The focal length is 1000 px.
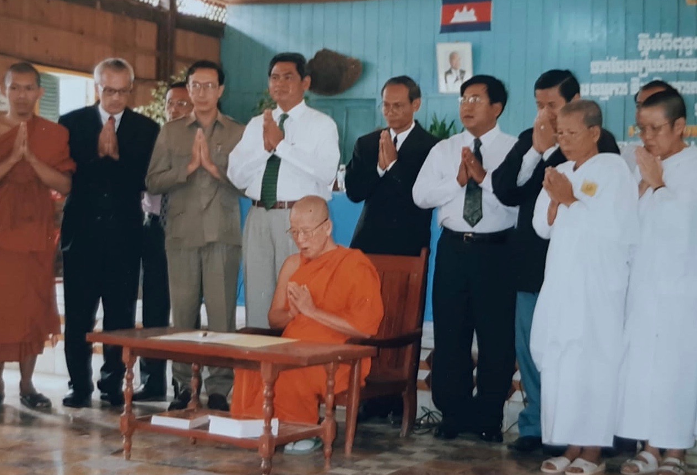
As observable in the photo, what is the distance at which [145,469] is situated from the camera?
376 cm

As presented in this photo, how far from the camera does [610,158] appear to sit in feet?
12.5

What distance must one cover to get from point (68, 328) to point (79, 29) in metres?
6.71

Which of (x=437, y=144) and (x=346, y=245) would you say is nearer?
(x=437, y=144)

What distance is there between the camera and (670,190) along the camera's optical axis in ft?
12.3

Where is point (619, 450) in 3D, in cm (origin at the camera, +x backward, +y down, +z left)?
(-432, 92, -117)

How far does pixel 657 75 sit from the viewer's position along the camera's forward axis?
10.7m

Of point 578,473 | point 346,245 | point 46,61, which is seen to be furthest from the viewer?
point 46,61

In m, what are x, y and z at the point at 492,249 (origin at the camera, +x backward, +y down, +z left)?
(-4.33, 0.05, -0.63)

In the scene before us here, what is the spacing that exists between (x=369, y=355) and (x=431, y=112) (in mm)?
8309

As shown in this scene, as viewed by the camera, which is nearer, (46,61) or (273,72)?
(273,72)

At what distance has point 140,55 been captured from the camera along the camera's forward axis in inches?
466

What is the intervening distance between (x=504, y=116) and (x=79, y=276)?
7.41 metres

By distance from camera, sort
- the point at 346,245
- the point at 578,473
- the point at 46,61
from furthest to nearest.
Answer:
the point at 46,61
the point at 346,245
the point at 578,473

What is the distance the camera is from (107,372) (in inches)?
200

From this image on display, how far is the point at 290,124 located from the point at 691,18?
23.8 ft

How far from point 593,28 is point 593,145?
7683 mm

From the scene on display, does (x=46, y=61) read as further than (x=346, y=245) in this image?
Yes

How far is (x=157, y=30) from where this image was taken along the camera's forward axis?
12.1 meters

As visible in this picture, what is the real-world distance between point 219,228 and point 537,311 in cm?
164

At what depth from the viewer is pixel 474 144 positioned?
4469 mm

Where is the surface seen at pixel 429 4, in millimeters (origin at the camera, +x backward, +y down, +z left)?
(-11990, -2804, -974)

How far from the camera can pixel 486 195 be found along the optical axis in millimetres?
4327
